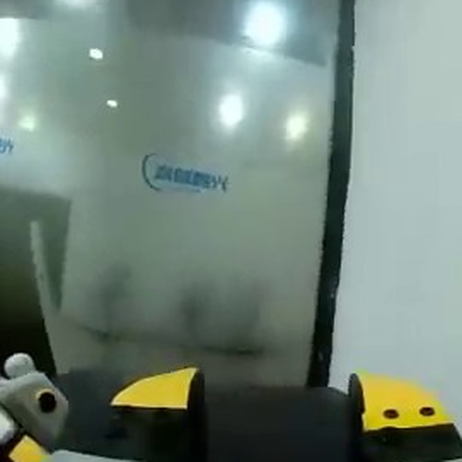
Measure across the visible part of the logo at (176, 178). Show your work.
Real size ≈ 22.2 cm
Edge pixels: (142, 168), (217, 191)
Size in the image = √((217 − 142)² + (191 − 168)²) = 78 px
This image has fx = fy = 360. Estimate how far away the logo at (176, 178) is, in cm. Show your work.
Distance = focal length × real size / size in the image = 360 × 22.2 / 78 = 102.5 cm
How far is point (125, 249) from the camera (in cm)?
90.4
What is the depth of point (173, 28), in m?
1.02
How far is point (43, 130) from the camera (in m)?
0.87
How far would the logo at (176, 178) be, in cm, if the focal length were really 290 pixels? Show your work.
Distance = focal length × real size / size in the image = 290 × 22.2 / 78 = 82.5 cm
